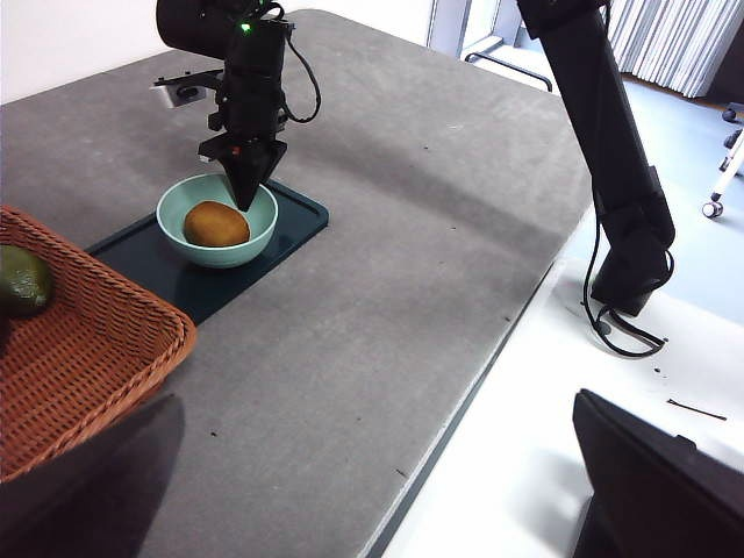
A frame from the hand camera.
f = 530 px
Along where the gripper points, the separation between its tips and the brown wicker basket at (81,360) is 306 millimetres.
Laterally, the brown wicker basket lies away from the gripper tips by 263 millimetres left.
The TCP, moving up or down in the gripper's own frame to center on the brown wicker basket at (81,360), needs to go 159 millimetres down.
